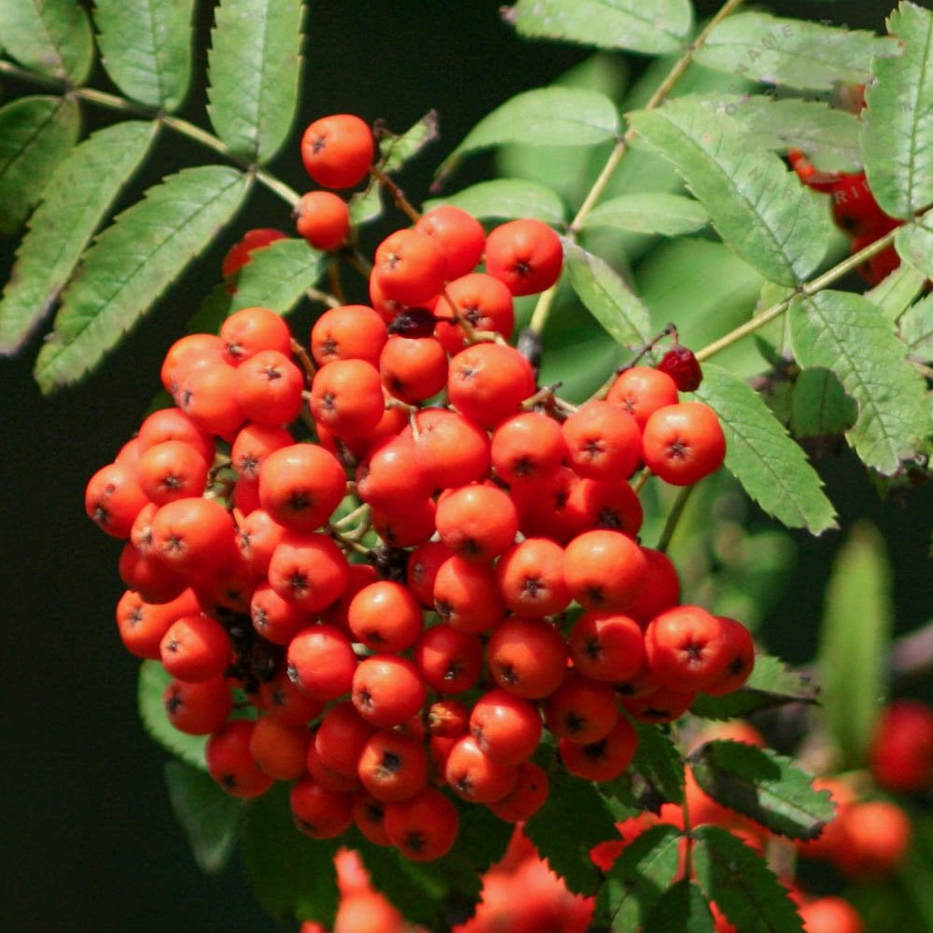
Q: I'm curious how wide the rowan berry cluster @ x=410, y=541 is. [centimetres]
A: 7.1
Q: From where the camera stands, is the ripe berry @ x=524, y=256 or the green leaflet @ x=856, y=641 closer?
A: ripe berry
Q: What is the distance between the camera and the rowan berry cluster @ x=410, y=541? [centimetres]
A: 22.9
